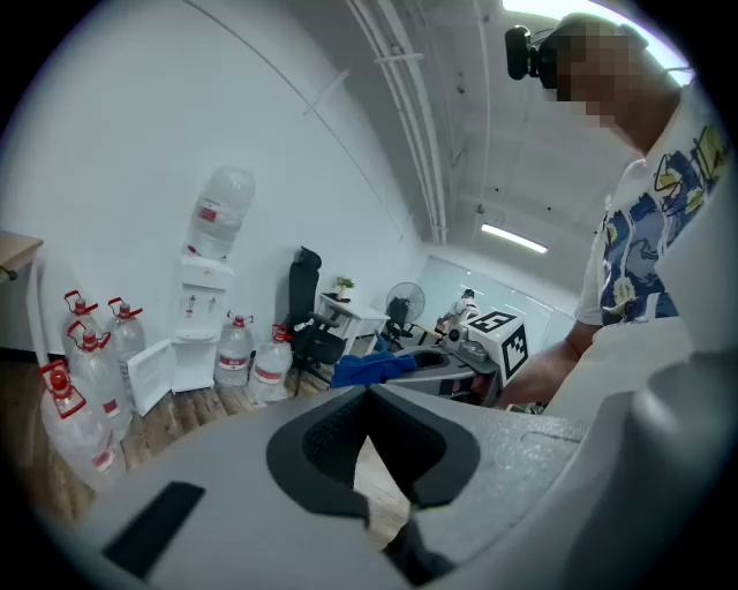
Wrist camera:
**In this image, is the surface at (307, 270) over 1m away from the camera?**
yep

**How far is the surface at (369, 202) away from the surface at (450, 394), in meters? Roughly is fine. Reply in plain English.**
~2.3m

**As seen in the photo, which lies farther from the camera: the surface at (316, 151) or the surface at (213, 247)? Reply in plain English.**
The surface at (316, 151) is the more distant one.

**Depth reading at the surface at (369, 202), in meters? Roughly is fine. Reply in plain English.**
2.0m or so.

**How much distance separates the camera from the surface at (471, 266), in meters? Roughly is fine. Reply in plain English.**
It's about 3.7m away.

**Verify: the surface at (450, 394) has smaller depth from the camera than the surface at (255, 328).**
yep

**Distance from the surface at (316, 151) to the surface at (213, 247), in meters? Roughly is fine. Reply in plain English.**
Approximately 1.1m.

